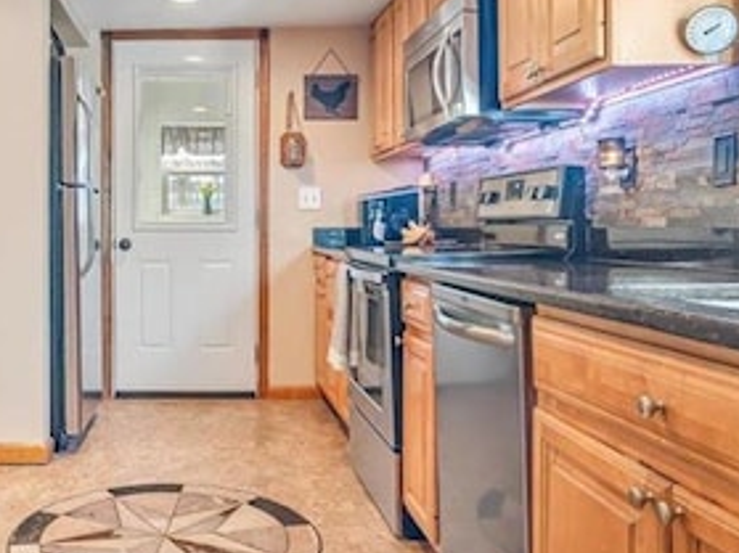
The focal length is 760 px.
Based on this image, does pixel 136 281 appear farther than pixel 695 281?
Yes

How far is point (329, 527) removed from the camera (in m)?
2.60

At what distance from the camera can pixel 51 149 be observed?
3.02m

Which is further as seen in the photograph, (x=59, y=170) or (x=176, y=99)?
(x=176, y=99)

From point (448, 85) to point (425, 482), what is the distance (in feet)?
4.47

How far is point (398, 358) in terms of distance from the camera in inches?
100.0

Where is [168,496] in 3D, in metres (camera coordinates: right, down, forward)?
(-0.76, 0.81, 2.78)

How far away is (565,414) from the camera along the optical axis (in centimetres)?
149

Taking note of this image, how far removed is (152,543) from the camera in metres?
2.36

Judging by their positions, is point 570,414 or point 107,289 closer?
point 570,414

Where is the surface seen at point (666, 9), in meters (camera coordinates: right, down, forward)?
(0.66, -0.63, 1.92)

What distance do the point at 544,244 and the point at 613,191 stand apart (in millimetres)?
286

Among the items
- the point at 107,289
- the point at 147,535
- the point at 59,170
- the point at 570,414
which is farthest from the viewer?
the point at 107,289

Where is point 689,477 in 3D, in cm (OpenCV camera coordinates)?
(40, 26, 114)

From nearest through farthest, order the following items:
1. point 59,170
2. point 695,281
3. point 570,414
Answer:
point 570,414, point 695,281, point 59,170

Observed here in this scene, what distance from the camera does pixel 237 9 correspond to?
3.85m

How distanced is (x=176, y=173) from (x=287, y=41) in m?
1.01

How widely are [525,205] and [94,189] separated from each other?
86.6 inches

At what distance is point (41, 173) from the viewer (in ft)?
9.58

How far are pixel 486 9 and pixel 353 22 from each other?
73.8 inches

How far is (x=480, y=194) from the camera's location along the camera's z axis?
10.5 feet

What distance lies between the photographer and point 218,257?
4381 mm

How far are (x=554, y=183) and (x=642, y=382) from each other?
1.47 m
